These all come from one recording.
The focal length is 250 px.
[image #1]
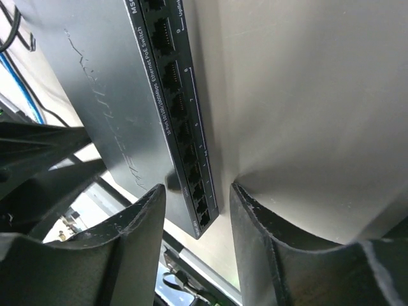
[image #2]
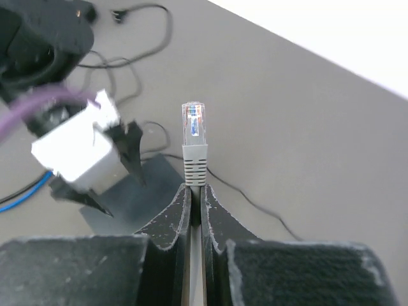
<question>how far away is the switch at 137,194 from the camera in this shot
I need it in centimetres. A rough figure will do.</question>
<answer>Approximately 40 cm</answer>
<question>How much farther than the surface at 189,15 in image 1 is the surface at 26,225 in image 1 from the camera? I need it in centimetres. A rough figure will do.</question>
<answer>Approximately 9 cm</answer>
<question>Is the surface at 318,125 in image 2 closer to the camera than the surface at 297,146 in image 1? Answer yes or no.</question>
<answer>No</answer>
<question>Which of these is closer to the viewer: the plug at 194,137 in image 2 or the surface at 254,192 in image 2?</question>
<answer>The plug at 194,137 in image 2</answer>
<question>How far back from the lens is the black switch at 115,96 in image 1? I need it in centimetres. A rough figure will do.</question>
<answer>Approximately 13 cm</answer>
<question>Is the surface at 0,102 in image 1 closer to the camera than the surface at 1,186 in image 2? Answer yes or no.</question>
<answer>No</answer>
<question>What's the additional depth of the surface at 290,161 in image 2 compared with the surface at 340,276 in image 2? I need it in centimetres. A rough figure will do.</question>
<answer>Approximately 43 cm</answer>
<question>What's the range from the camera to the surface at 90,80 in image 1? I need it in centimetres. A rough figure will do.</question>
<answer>Approximately 14 cm</answer>
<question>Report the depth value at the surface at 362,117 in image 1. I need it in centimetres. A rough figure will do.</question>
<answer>Approximately 8 cm</answer>
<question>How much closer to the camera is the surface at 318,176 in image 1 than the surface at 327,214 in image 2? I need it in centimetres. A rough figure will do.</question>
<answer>32 cm</answer>
